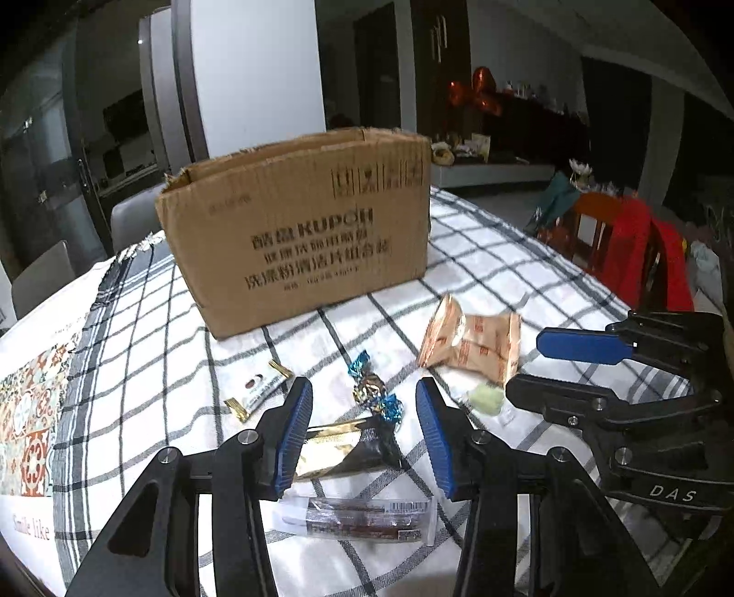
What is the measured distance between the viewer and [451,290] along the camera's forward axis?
29.2 centimetres

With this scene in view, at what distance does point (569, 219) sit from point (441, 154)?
76.69 inches

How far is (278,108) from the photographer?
3.424 feet

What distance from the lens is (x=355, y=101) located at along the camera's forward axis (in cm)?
280.4

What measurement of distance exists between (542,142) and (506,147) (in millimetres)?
705

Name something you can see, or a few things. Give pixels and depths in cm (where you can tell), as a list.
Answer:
- clear-wrapped dark bar [362, 519]
- worktop [482, 248]: 35.5 cm
- black-and-gold packet [348, 452]: 16.3 cm
- cardboard box [298, 229]: 21.6 cm

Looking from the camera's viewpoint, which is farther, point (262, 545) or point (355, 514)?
point (355, 514)

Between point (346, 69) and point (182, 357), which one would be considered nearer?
point (182, 357)

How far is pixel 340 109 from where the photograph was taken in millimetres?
2872

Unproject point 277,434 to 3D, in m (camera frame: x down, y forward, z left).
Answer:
(0.038, 0.080, 0.027)

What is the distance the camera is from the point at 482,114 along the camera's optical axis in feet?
6.698

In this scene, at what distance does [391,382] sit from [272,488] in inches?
6.26

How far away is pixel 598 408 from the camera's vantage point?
0.250 ft

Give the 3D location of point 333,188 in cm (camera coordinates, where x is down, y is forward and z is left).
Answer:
(-9.7, 20.5, 2.3)

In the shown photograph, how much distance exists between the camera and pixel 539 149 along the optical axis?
2461 mm

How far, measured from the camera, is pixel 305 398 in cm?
10.4

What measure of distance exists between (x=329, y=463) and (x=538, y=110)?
379.7 cm
